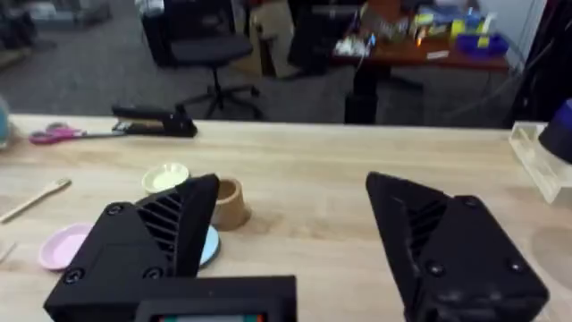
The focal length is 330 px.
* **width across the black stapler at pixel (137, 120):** 6 centimetres
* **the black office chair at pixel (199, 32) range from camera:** 276 centimetres
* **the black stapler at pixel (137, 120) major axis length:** 16 centimetres
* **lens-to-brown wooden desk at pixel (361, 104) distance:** 155 centimetres
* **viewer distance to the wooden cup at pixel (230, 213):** 47 centimetres
